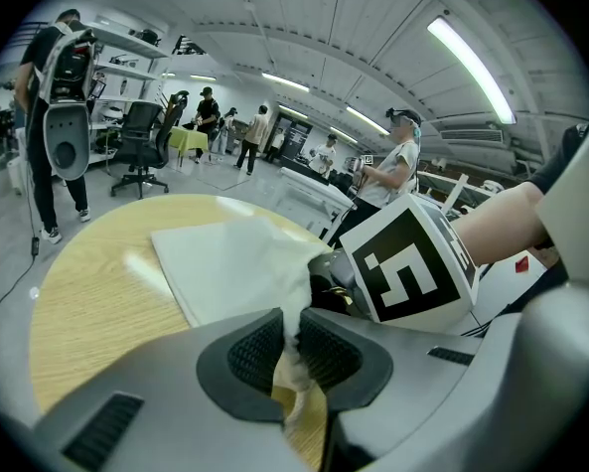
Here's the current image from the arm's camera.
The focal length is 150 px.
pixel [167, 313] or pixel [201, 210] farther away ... pixel [201, 210]
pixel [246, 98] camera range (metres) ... 4.09
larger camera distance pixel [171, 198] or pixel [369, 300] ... pixel [171, 198]
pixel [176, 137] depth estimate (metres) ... 1.97
